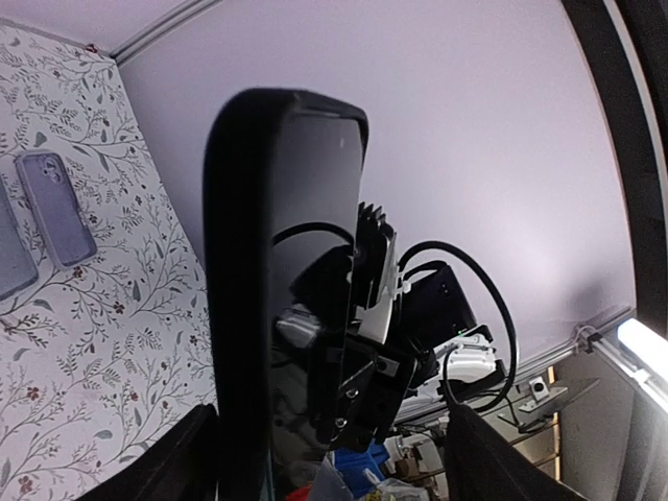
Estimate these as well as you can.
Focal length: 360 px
> how far left or right do the fingers have to go to be in line with the phone near (24, 276)
312 millimeters left
> What's the distance from my viewpoint to the phone near (24, 276)?
~268 millimeters
> How far sideways must you move the gripper to be aligned with the lilac case near (68, 237)?
314 millimeters left
> After going 300 millimeters forward, am I still short of the lilac case near (68, 237)? Return a boolean.
False
